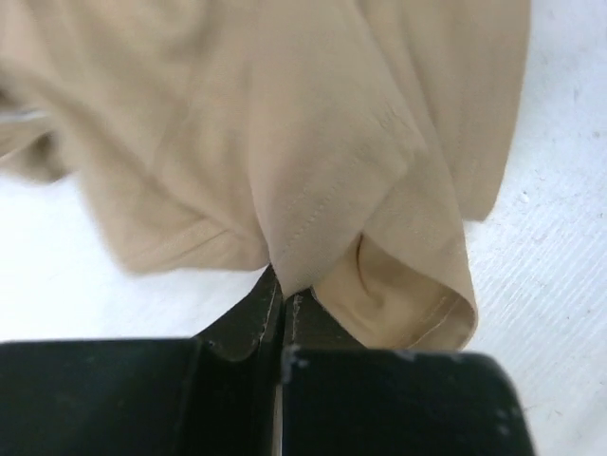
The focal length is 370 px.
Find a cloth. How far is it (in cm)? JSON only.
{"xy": [313, 161], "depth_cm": 13.8}
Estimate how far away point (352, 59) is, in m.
0.141
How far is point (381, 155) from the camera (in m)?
0.143
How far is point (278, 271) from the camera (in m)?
0.131
